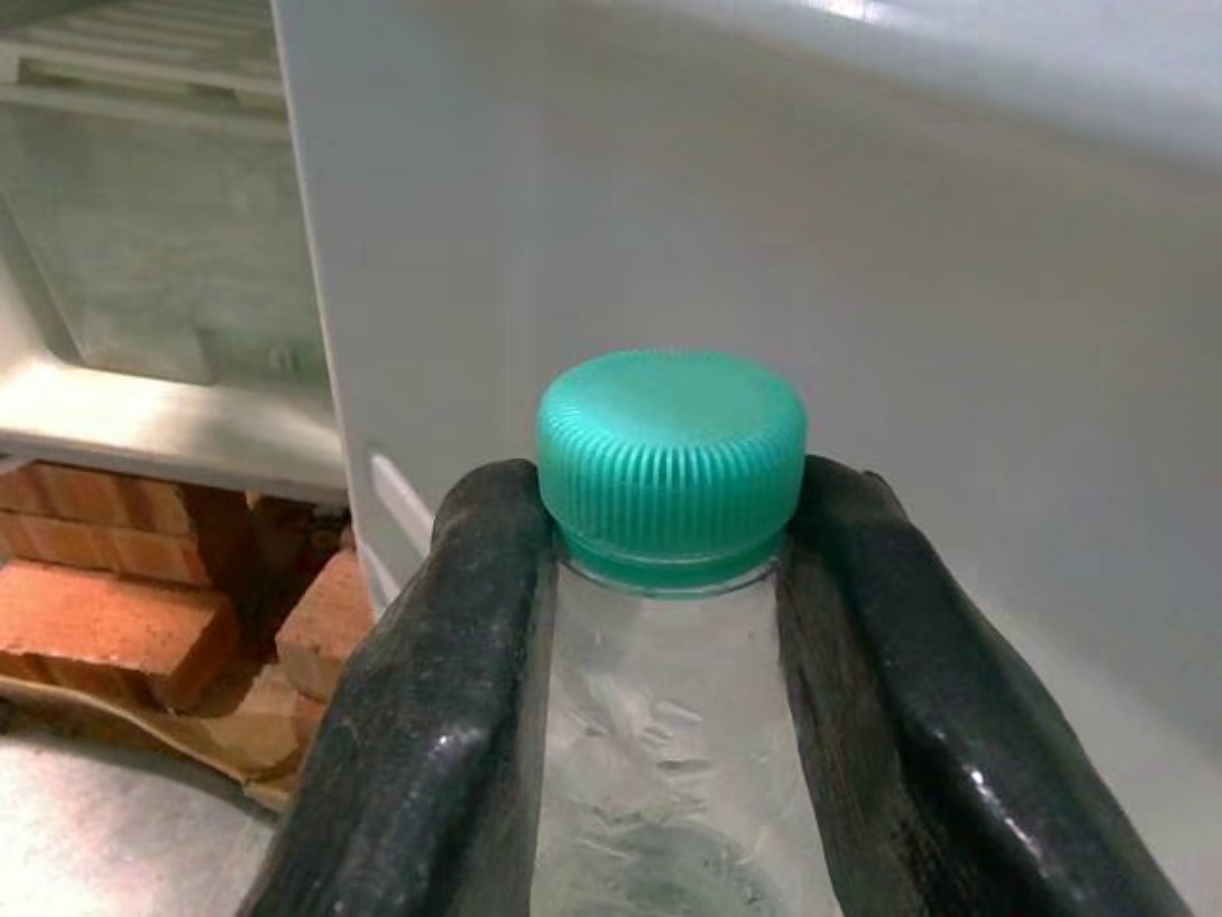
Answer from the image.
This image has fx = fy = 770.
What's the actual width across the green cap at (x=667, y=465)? 28 mm.
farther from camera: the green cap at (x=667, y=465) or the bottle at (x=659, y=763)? The bottle.
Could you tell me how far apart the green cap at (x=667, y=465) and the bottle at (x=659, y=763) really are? 52 mm.
